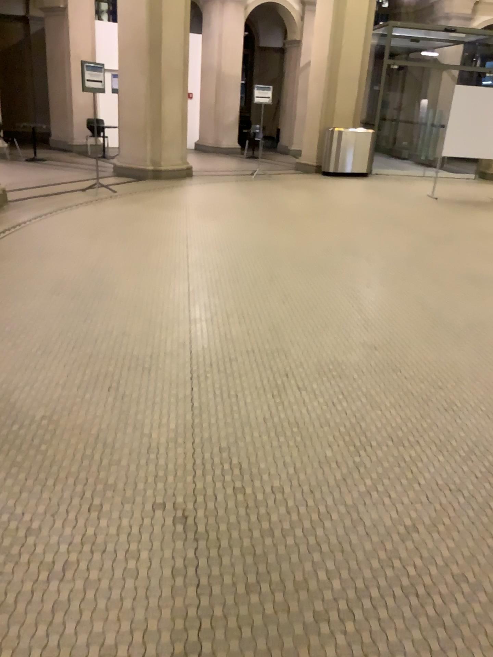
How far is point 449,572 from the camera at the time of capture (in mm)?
1886

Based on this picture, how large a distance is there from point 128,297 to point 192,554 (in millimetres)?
2612

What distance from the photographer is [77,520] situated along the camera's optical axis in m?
1.99

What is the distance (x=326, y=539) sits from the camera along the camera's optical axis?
1.98 m

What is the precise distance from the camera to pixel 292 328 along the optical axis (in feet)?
12.6

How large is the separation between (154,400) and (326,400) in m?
0.91

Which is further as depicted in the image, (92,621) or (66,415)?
(66,415)

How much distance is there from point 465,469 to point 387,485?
40 cm

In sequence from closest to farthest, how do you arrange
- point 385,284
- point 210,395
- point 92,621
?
point 92,621, point 210,395, point 385,284

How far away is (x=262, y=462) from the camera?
7.86 ft

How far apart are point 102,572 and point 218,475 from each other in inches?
25.3

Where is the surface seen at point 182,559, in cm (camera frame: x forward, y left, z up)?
(186, 21, -80)

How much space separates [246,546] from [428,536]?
0.68 meters

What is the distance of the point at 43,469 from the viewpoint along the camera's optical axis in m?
2.25

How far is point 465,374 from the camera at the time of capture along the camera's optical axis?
10.9 ft

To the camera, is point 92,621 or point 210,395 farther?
point 210,395

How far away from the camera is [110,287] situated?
438 cm

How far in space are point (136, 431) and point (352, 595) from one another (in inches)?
48.1

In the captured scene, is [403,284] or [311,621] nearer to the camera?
[311,621]

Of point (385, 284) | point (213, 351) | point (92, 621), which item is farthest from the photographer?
point (385, 284)

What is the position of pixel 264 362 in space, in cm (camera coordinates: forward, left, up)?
(333, -11, -25)

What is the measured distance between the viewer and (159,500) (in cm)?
212

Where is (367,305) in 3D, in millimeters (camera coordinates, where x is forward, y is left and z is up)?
(4340, -960, 126)
